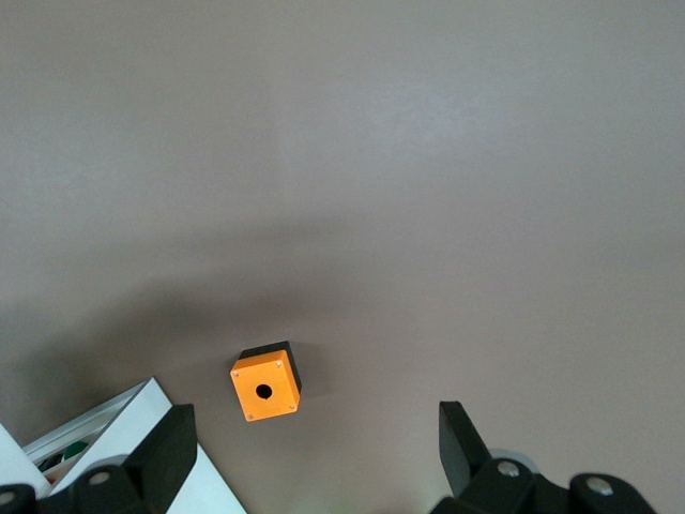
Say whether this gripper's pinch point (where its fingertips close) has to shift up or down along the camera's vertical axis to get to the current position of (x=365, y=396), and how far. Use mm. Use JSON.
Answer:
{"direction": "down", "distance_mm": 147}

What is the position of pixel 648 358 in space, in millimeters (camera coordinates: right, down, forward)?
(439, 144, 594)

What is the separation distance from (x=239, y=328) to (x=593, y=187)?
0.522m

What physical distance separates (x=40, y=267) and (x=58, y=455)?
257 mm

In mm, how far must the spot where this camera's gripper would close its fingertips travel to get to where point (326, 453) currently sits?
538

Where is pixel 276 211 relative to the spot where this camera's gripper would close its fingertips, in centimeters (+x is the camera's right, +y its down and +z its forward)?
(-8.2, -12.4, 39.7)

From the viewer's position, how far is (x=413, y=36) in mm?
508

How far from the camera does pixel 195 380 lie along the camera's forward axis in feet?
2.028

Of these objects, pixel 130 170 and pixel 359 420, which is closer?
pixel 130 170

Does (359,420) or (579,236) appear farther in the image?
(359,420)

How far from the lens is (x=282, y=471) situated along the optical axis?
2.138 feet

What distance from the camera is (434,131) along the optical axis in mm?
533

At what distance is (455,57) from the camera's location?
512 millimetres

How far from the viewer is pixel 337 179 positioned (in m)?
0.549

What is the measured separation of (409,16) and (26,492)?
55.8 cm

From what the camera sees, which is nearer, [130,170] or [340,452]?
[130,170]

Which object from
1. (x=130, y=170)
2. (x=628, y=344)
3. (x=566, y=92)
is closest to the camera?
(x=566, y=92)

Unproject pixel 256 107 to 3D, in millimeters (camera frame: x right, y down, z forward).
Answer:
(-114, -194, 532)

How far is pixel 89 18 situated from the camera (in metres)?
0.512

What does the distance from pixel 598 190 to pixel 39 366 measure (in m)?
0.841

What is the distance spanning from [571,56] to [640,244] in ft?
0.875

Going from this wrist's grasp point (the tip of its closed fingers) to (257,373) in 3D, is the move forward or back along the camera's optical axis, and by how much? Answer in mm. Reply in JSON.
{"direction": "forward", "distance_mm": 382}

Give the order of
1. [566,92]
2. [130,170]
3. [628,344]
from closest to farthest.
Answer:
[566,92] → [130,170] → [628,344]

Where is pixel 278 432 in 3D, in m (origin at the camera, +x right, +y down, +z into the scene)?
(-0.102, 0.267, 0.636)

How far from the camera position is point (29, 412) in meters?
0.636

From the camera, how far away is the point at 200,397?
2.050 feet

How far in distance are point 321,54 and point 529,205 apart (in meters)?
0.333
